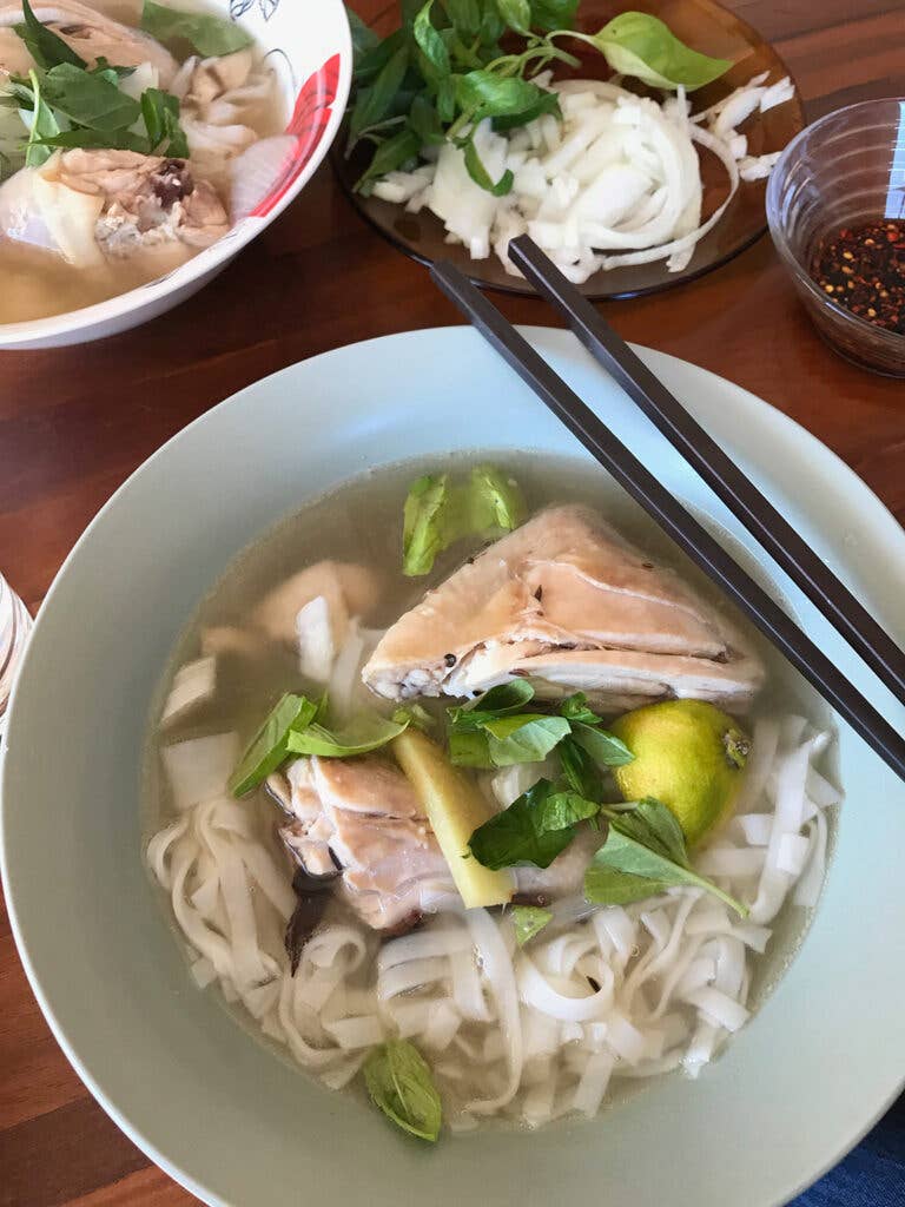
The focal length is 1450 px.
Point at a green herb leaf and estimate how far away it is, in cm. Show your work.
Position in the image: (645, 859)
Endpoints: (595, 855), (744, 905)
Apparent span = √((744 - 595)² + (905 - 855)²) = 157 px
Physical span ≈ 4.0 cm
Distance = focal length × physical span / apparent span = 1450 × 4.0 / 157 = 36.9 cm
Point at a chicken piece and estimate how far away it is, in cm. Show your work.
Position in the image: (565, 625)
Endpoints: (398, 621), (742, 637)
Apparent span = √((742 - 398)² + (637 - 621)²) = 344 px
Physical span ≈ 9.2 cm
Distance = focal length × physical span / apparent span = 1450 × 9.2 / 344 = 38.8 cm
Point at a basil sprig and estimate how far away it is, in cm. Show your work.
Position in the image: (534, 736)
Endpoints: (449, 716), (631, 752)
Apparent span = √((631 - 449)² + (752 - 716)²) = 186 px
Physical span ≈ 4.8 cm
Distance = focal length × physical span / apparent span = 1450 × 4.8 / 186 = 37.4 cm
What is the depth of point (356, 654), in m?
0.401
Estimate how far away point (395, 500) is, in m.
0.420
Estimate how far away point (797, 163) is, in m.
0.445
